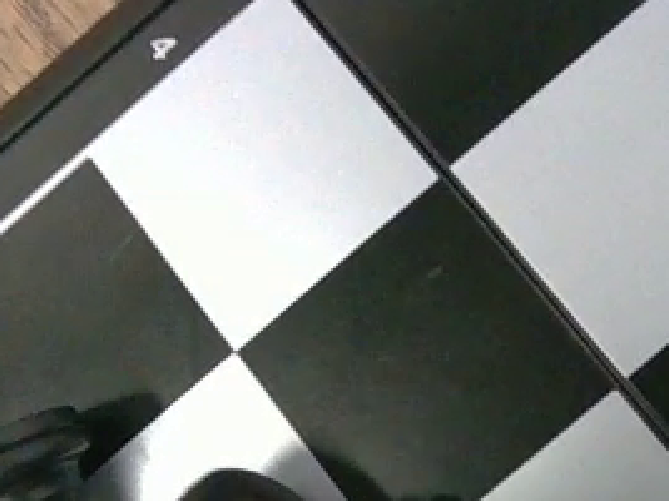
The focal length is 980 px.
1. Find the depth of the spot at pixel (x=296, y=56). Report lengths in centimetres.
Around 12.2 cm.
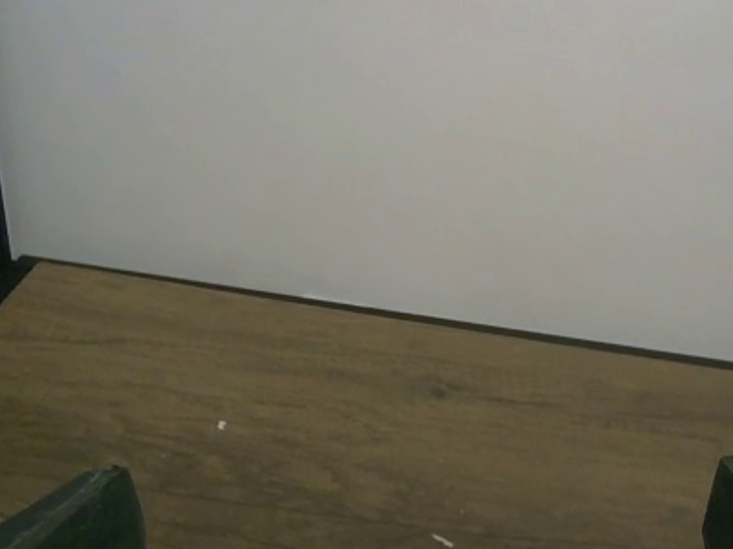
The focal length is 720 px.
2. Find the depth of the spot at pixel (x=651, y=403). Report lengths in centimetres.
Around 62.6 cm.
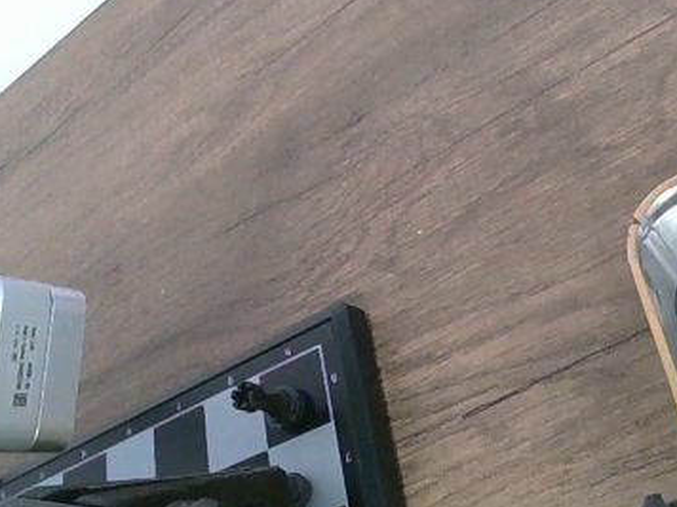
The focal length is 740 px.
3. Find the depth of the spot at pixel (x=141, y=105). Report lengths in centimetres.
Around 48.1 cm.
